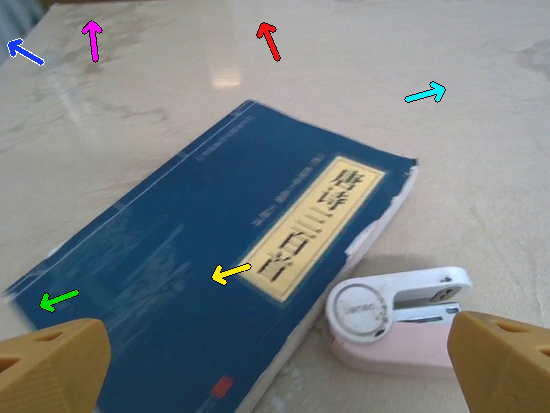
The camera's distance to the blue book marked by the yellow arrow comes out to 0.164 m.
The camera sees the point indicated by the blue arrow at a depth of 0.349 m.
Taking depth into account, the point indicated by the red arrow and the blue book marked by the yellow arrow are 0.268 m apart.
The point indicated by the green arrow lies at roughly 0.162 m from the camera.
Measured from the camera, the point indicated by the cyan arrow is 0.258 m away.
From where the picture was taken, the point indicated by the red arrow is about 0.329 m away.
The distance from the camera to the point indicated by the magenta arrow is 0.351 m.
